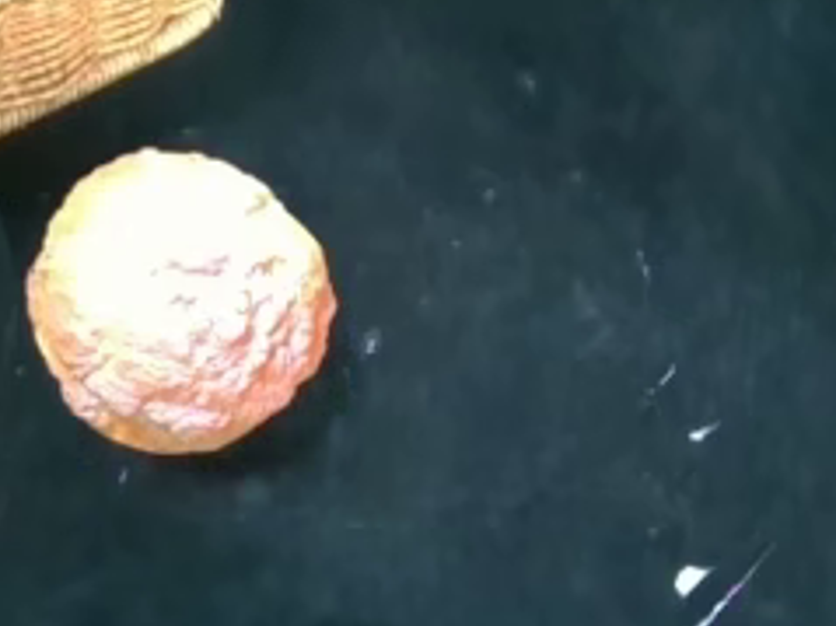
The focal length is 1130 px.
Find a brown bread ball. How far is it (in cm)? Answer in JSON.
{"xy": [183, 292], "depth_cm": 25.5}
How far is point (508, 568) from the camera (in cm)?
30.0
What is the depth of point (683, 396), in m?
0.340
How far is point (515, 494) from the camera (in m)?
0.310
